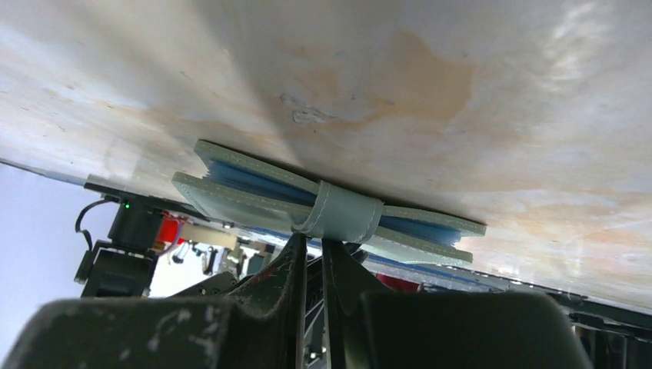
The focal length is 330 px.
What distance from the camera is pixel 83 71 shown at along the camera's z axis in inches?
2.83

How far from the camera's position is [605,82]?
3.0 centimetres

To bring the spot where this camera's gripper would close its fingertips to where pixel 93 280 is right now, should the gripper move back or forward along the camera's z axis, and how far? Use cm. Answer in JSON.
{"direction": "forward", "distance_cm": 27.4}

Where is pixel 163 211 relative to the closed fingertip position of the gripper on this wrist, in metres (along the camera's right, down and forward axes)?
(-0.229, 0.014, 0.323)

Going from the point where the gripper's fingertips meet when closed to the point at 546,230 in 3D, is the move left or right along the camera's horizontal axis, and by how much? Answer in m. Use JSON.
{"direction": "right", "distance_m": 0.066}

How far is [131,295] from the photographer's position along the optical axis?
0.44 metres

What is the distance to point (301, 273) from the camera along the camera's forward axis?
0.357 ft

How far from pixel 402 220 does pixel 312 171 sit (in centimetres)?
3.6

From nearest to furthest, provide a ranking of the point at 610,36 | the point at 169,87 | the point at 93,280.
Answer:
the point at 610,36
the point at 169,87
the point at 93,280

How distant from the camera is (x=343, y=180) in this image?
0.330ft

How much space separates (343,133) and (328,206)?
0.04m

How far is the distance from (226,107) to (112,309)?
4.4cm

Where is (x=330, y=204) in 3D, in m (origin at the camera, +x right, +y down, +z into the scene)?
(0.001, 0.006, 0.103)

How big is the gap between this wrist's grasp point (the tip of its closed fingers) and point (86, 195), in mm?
758

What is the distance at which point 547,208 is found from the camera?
72 mm

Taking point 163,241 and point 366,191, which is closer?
point 366,191

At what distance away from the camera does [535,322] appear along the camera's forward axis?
0.105 ft

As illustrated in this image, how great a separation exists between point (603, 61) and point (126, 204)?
0.55m

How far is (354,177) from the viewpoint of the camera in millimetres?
94

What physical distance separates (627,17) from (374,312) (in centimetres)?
3.4

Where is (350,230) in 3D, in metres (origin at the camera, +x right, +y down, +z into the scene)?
(0.008, 0.014, 0.108)

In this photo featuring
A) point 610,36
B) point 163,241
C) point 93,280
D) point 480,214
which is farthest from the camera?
point 163,241

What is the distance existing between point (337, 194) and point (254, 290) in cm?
3.8

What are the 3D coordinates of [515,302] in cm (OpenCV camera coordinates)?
(1.9, 1.2, 3.3)

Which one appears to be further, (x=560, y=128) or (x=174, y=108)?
(x=174, y=108)

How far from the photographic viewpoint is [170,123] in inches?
3.67

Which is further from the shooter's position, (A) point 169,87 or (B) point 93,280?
(B) point 93,280
